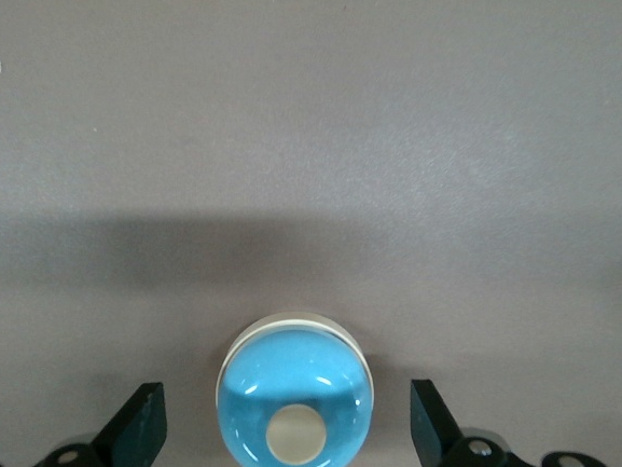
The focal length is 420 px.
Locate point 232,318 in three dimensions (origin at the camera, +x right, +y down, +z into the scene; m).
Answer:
(-0.032, 0.035, 0.173)

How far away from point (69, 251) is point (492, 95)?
184mm

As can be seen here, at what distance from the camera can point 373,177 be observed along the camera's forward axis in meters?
0.170

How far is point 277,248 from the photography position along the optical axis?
0.171m

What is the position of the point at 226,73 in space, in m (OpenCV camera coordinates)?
(-0.034, -0.064, 0.168)

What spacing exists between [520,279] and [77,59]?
0.202m

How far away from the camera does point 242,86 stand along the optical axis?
0.553 ft

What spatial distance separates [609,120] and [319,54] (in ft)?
0.402

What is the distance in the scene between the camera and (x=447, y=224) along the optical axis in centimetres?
17.1

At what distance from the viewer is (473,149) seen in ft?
0.558

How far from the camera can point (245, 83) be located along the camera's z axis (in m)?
0.168

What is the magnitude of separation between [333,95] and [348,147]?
0.85 inches

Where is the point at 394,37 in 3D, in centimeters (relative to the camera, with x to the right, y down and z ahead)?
(3.4, -7.9, 16.8)

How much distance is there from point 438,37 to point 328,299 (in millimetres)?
116

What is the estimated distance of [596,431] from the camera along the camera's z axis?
0.575 feet

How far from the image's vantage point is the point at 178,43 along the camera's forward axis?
16.8 centimetres

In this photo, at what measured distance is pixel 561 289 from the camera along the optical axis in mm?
173

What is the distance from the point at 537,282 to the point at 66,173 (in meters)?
0.199
